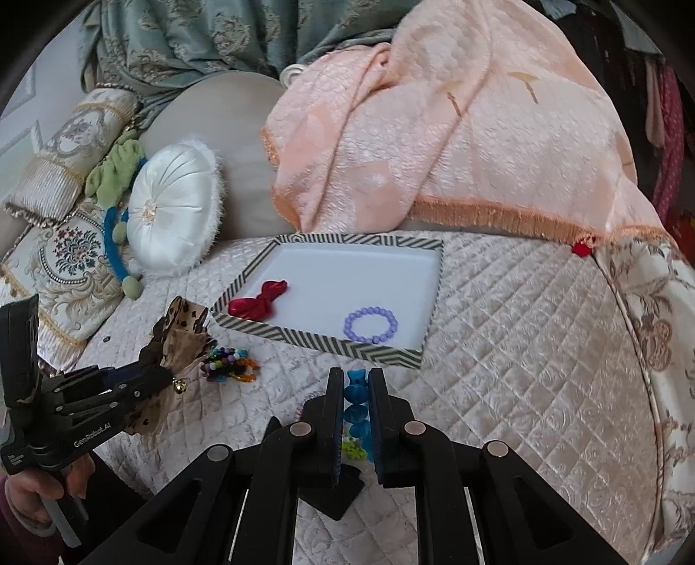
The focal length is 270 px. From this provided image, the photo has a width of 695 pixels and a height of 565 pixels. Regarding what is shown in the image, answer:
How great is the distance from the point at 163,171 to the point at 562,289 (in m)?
0.896

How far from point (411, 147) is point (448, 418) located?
1.405 feet

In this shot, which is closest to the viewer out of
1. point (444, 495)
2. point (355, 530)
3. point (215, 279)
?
point (444, 495)

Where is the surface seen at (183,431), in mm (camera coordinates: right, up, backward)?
(-215, -160, -272)

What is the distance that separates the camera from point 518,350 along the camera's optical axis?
0.281 metres

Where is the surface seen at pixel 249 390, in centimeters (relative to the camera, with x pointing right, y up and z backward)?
(-12.6, -10.4, -31.2)

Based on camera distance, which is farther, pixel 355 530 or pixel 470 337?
pixel 470 337

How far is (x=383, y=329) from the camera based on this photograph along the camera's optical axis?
1.132 ft

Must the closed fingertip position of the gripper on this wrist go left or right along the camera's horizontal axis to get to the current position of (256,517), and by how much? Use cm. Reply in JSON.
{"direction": "left", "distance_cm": 2.2}

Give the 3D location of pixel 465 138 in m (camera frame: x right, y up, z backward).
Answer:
(0.203, 0.298, -0.369)

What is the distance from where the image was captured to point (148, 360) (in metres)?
0.192

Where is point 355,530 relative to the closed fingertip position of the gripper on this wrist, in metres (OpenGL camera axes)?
(0.004, -0.159, -0.047)

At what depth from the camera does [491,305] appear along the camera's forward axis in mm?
341

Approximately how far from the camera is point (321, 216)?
567 millimetres

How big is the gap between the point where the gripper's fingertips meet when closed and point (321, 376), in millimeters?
194

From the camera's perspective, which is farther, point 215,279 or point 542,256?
point 215,279

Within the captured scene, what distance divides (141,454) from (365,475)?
0.319 meters

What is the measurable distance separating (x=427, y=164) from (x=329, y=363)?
0.368 meters

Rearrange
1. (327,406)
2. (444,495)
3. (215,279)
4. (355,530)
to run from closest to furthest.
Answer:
(444,495), (327,406), (355,530), (215,279)

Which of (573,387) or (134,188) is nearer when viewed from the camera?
(573,387)

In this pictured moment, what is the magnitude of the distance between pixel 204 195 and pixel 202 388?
454 millimetres

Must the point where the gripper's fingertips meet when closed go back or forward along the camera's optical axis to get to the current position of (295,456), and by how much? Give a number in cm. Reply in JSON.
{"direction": "back", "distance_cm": 6.1}

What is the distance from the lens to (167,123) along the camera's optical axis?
1.806ft

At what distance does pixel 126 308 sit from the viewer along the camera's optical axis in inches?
21.85

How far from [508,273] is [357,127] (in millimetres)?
390

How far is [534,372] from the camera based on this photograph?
0.253 meters

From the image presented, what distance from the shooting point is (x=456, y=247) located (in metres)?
0.454
